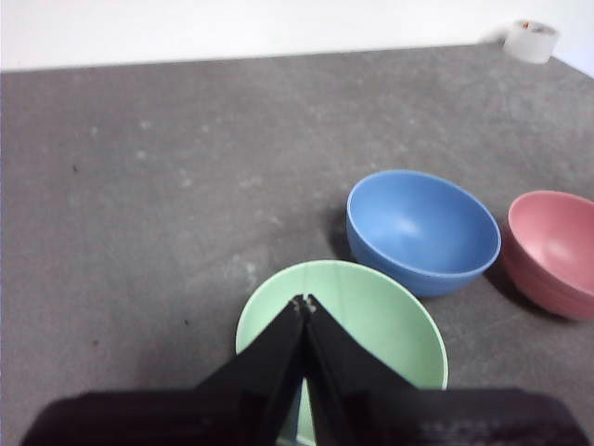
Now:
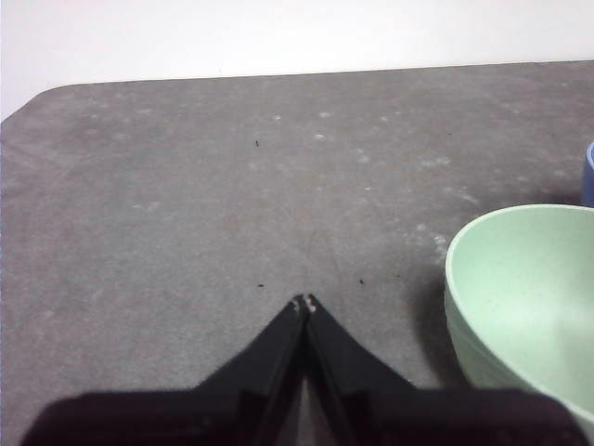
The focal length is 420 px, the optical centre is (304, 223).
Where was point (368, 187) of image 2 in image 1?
[190, 216]
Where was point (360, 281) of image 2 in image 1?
[185, 321]
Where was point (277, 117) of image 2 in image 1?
[94, 130]
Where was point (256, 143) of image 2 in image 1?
[74, 168]
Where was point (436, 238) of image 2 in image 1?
[248, 267]
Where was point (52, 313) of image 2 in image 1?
out of view
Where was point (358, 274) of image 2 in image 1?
[183, 315]
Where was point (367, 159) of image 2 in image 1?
[189, 182]
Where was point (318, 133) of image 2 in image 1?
[140, 150]
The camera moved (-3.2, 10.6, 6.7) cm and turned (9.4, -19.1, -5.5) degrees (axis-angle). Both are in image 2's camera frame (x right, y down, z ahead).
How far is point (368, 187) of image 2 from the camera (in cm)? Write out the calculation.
In image 1: (190, 216)
Lens distortion: small
Without the rotation = (190, 216) rotated by (-9.4, 19.1, 5.5) degrees = (330, 281)
Shift in y = 281 - 187 = 94 px
Pixels from centre = 281 - 223 = 58 px
Depth = (focal length · move down - pixels from centre · move ahead) / shift = (420 · 10.6 - 58 · 6.7) / 94 = (4452 - 388.6) / 94 = 4063.4 / 94 = 43.2 cm
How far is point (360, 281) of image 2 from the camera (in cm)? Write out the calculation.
In image 1: (185, 321)
Lens distortion: small
Without the rotation = (185, 321) rotated by (-9.4, 19.1, 5.5) degrees = (314, 386)
Shift in y = 386 - 281 = 105 px
Pixels from centre = 386 - 223 = 163 px
Depth = (focal length · move down - pixels from centre · move ahead) / shift = (420 · 10.6 - 163 · 6.7) / 105 = (4452 - 1092.1) / 105 = 3359.9 / 105 = 32.0 cm
